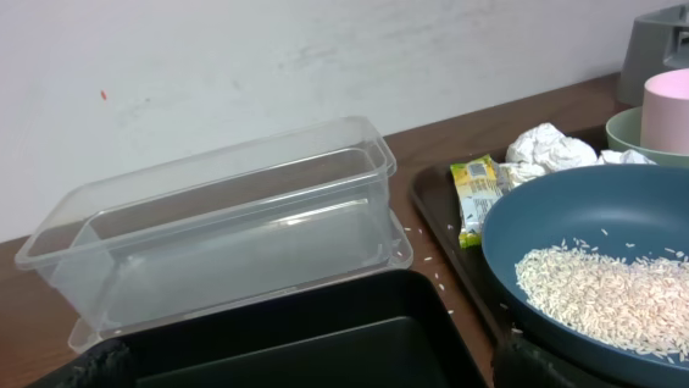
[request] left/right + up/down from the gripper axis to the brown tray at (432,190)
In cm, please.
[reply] Go 13.9 centimetres right and 9.8 centimetres down.
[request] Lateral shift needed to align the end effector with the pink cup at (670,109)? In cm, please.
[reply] Something like 29.3 centimetres right.
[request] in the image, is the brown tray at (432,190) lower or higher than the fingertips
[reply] The brown tray at (432,190) is higher in the image.
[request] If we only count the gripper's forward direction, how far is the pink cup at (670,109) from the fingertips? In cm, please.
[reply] The pink cup at (670,109) is 25.8 centimetres ahead.
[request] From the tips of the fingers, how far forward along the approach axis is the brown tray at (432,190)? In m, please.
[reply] I'd say 0.355 metres.
